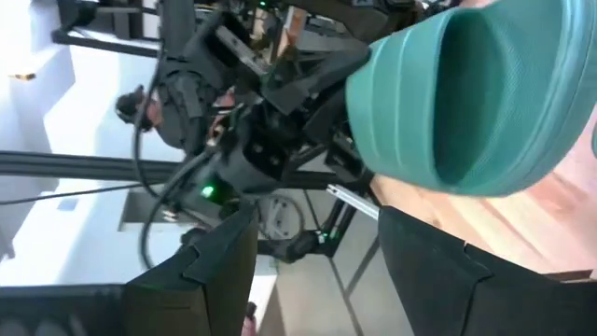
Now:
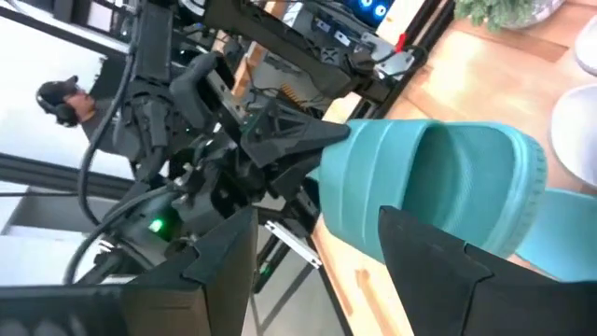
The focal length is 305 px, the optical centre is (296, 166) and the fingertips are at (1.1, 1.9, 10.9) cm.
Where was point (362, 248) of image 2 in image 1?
[403, 175]
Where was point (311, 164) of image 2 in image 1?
[338, 99]
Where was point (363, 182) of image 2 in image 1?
[391, 103]
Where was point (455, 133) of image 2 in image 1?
[493, 15]
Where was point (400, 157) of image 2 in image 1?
[425, 63]
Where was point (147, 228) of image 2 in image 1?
[200, 194]
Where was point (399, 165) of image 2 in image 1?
[425, 72]
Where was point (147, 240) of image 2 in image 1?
[202, 206]
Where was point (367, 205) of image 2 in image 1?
[397, 127]
